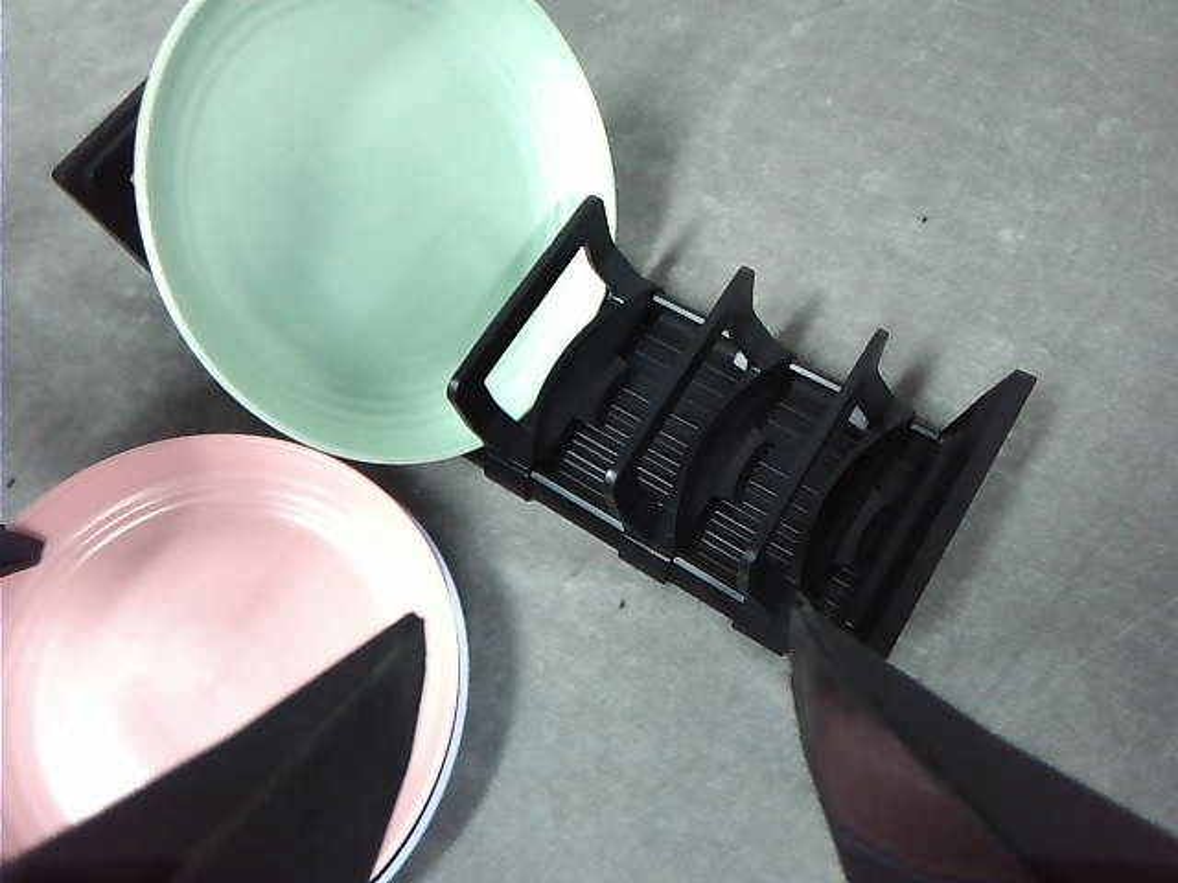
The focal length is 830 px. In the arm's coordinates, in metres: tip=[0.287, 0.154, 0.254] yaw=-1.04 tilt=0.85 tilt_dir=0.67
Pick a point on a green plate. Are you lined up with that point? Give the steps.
Green plate: pixel (359, 210)
Going straight down, the gripper lands at: (684, 777)
Gap right in the image: about -0.119 m
Gap up in the image: about 0.201 m
Image right, in the arm's axes = (cos(yaw), sin(yaw)) = (cos(-1.04), sin(-1.04)) = (0.506, -0.862)
Image up, in the arm's axes = (-sin(yaw), cos(yaw)) = (0.862, 0.506)
Move = gap right * image right + gap up * image up = -0.119 * (0.506, -0.862) + 0.201 * (0.862, 0.506) = (0.113, 0.204) m
Target = tip + move = (0.287, 0.154) + (0.113, 0.204) = (0.400, 0.358) m
Length of the move = sqrt(0.113^2 + 0.204^2) = 0.233 m
Lined up (within 0.02 m)? 0.233 >= 0.02, so no
